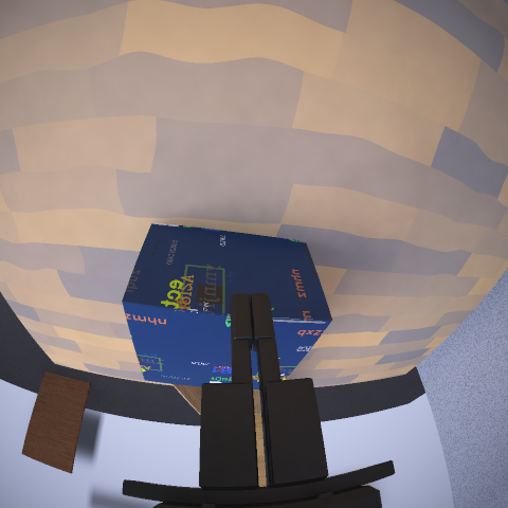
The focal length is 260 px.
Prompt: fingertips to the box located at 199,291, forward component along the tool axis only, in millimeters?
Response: 19 millimeters

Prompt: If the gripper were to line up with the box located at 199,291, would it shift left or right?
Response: left

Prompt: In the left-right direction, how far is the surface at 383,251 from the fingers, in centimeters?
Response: right: 13.8 centimeters

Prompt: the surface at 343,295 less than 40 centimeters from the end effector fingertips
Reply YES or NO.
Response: YES

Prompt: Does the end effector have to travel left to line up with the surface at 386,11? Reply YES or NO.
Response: NO

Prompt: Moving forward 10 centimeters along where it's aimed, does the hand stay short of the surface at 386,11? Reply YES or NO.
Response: NO

